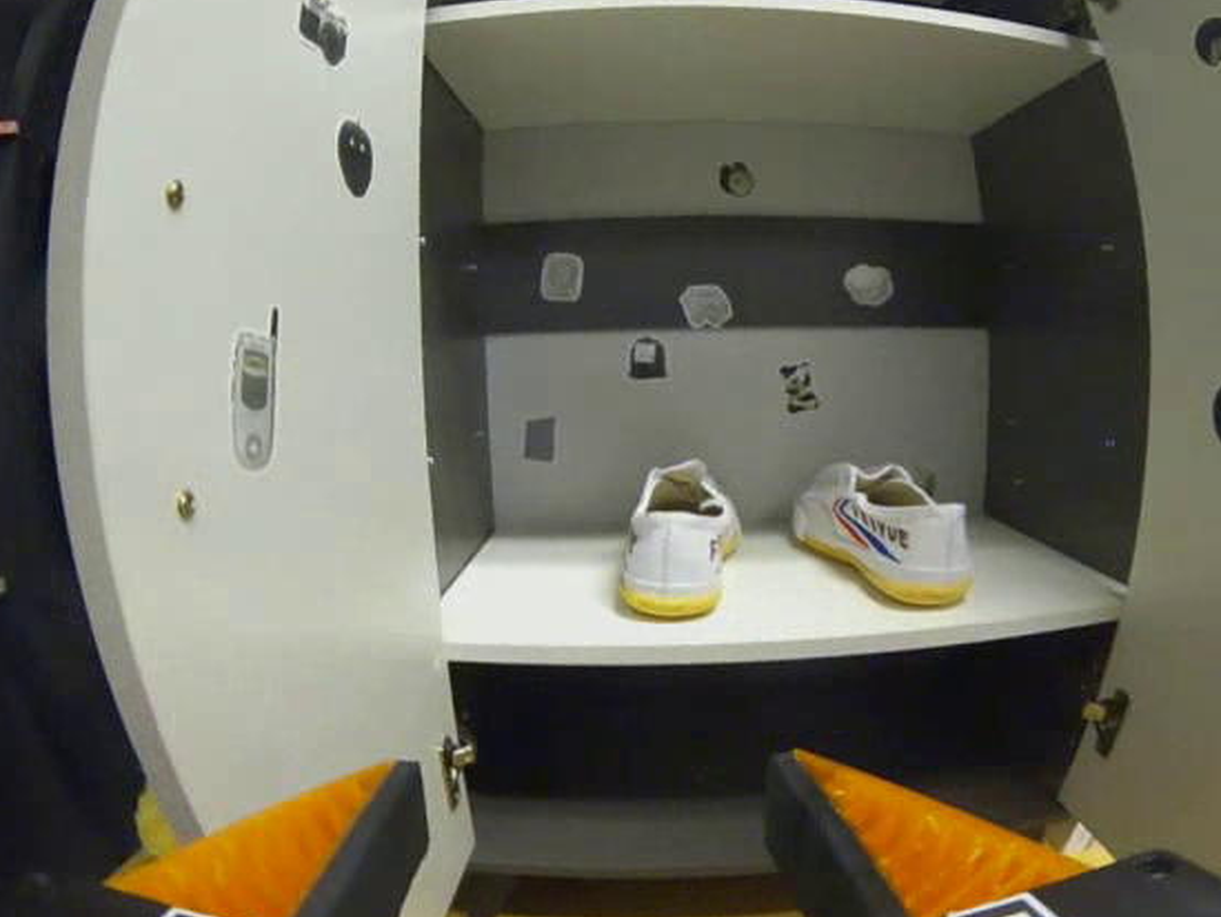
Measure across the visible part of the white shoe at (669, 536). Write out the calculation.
True span ≈ 6.9 cm
Edge pixels: (631, 529), (736, 549)
Span in pixels = √((736 - 631)² + (549 - 529)²) = 107 px
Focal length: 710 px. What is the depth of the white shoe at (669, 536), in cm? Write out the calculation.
Distance from the camera = focal length × true span / span in pixels = 710 × 6.9 / 107 = 45.8 cm
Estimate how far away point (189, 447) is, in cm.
18.3
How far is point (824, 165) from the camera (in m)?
0.597
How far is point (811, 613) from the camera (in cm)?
41.5
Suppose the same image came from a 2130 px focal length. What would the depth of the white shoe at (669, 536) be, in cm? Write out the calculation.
Distance from the camera = focal length × true span / span in pixels = 2130 × 6.9 / 107 = 137.4 cm
